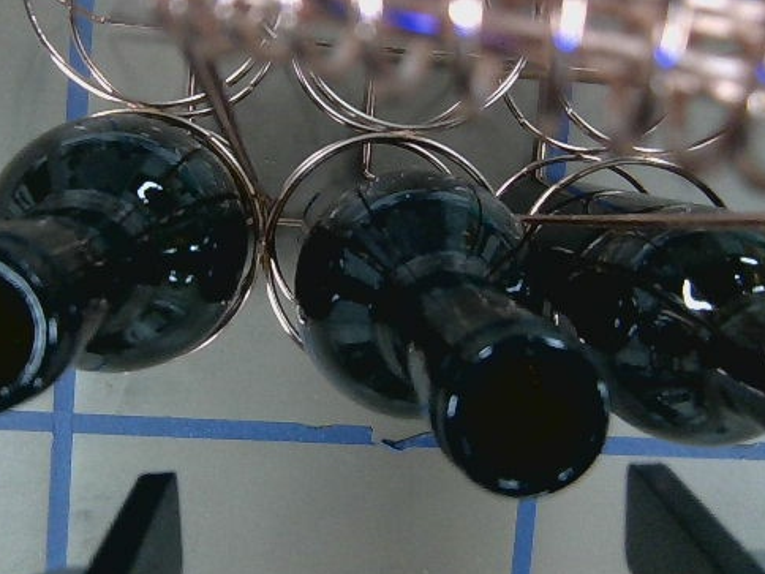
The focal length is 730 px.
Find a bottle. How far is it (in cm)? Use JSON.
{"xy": [106, 256], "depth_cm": 14.0}
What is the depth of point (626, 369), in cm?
21.4
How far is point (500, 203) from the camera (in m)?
0.209
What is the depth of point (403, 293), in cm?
16.6
